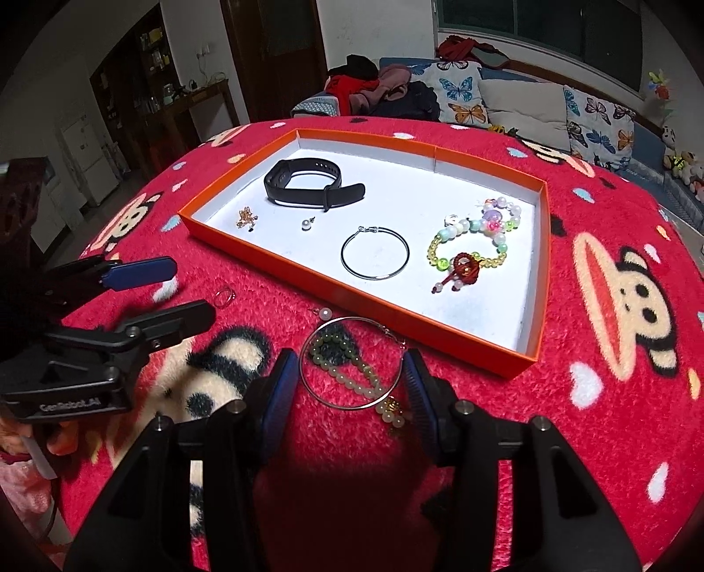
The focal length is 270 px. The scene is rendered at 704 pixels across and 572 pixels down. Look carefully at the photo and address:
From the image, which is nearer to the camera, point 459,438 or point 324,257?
point 459,438

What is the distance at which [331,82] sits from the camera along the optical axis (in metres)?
1.16

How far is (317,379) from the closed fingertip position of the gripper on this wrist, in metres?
0.03

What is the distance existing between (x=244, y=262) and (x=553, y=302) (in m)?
0.24

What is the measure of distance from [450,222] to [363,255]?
0.256 ft

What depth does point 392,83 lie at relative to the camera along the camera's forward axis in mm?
1163

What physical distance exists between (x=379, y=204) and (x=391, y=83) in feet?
4.63

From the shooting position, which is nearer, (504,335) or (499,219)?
(504,335)

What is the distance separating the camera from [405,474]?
4.16 inches

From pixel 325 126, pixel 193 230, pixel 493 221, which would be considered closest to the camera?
pixel 493 221

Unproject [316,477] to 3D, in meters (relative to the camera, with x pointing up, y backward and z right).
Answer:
(-0.093, -0.106, -0.018)

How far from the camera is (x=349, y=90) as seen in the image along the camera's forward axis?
3.688 feet

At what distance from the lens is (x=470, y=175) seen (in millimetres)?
237

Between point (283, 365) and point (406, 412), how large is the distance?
0.223ft

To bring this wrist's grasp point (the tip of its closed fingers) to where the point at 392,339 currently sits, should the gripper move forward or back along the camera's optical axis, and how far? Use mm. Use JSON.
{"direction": "forward", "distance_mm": 24}

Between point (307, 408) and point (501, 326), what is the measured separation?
123 mm

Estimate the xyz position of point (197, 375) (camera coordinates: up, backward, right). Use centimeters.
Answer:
(-5.7, -14.5, -9.9)

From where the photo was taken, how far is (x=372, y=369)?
142 mm

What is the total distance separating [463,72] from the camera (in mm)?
1118

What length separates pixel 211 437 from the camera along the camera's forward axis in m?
0.06

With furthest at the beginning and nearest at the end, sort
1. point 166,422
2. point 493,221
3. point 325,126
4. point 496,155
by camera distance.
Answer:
point 325,126 → point 496,155 → point 493,221 → point 166,422

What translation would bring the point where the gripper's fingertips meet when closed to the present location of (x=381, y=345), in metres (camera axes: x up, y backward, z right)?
(0.003, -0.023, 0.015)

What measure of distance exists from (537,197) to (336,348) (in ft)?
0.76

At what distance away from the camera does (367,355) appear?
0.15m

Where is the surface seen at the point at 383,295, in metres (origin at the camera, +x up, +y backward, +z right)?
(-0.006, -0.170, 0.019)

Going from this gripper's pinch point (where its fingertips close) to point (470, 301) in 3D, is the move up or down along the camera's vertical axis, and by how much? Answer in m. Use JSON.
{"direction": "up", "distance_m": 0.027}
